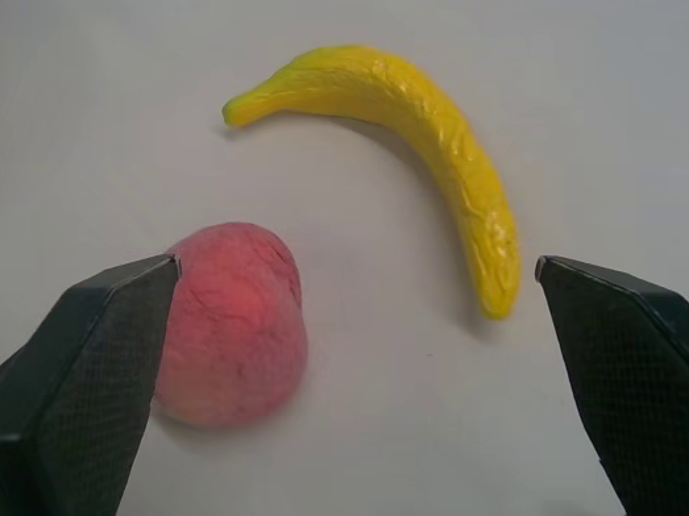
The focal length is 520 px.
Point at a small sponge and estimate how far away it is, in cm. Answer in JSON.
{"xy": [235, 345], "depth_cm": 14.9}
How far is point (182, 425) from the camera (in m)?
0.184
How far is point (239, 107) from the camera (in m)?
0.242
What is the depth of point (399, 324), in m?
0.208
